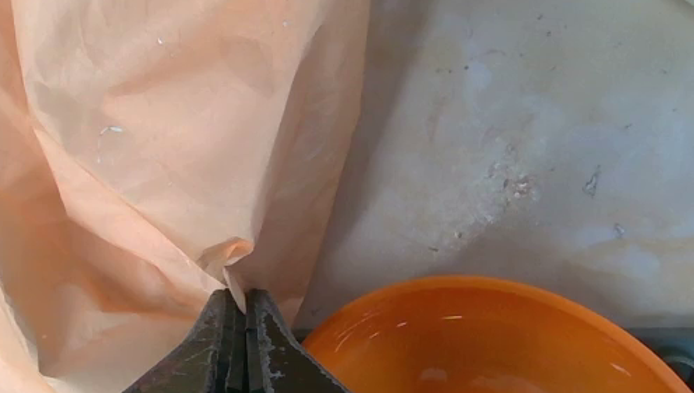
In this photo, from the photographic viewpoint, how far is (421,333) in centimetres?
13.4

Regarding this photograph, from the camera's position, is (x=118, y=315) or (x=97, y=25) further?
(x=118, y=315)

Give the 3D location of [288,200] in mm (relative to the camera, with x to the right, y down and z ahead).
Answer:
(-13, 1, 136)

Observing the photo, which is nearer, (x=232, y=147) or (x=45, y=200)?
(x=232, y=147)

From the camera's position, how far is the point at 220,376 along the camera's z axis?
0.088 metres

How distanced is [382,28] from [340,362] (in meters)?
0.086

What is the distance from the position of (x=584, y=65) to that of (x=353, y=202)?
0.063 m

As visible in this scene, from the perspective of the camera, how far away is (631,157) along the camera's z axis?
0.468 feet

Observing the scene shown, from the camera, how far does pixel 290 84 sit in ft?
0.395

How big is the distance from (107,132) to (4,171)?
5.1 cm

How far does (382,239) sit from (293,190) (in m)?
0.036

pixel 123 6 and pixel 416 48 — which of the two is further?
pixel 416 48

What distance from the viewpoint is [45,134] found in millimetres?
136

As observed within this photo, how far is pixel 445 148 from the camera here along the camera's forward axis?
156 millimetres

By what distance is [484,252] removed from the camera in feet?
0.502

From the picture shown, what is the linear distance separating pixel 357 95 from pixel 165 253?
0.188 ft

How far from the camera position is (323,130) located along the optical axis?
13.5 centimetres

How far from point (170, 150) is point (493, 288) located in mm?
73

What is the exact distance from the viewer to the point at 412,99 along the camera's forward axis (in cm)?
15.9

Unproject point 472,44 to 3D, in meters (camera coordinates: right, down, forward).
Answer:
(0.030, -0.037, 0.154)

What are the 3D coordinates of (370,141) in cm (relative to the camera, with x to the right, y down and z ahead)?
(0.6, -1.4, 16.3)
